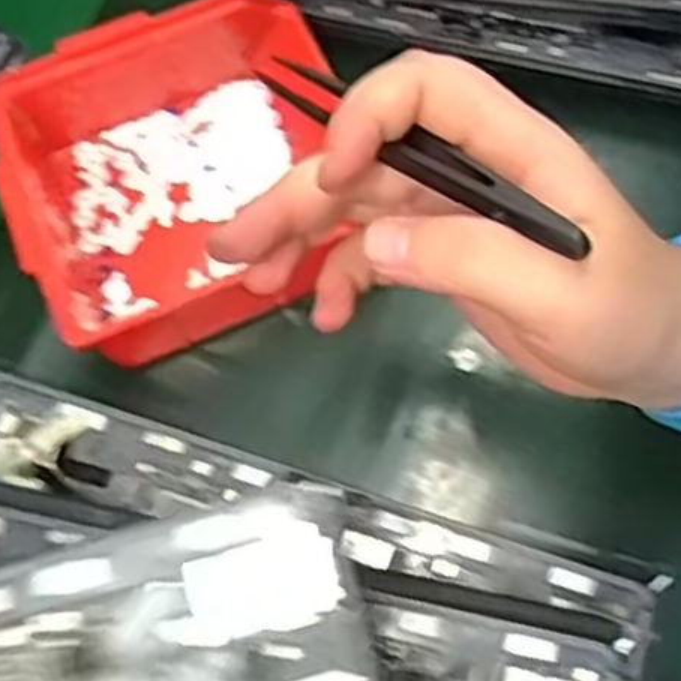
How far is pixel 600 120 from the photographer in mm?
454

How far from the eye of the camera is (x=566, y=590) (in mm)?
362

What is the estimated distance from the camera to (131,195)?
18.16 inches

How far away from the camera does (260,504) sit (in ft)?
0.873

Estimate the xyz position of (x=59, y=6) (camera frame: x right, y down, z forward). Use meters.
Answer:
(-0.131, -0.156, 0.478)

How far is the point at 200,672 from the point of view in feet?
0.856

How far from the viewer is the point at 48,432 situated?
1.294 ft

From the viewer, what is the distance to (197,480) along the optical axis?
1.264ft

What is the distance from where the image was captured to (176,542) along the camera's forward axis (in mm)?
267

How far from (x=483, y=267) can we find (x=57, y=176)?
27.7cm

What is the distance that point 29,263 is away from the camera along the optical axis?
392 mm

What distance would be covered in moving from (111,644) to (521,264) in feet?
0.438

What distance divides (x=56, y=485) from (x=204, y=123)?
0.172m

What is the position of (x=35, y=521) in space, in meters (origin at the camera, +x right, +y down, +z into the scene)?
(-0.099, 0.058, 0.354)

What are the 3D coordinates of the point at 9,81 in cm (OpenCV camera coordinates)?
(-13.3, -10.4, 41.6)
